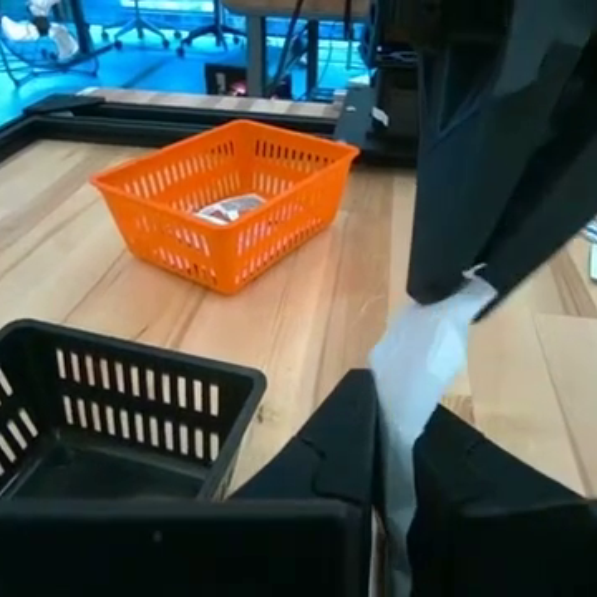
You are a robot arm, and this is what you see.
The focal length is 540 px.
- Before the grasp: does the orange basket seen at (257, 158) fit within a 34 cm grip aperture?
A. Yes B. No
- A
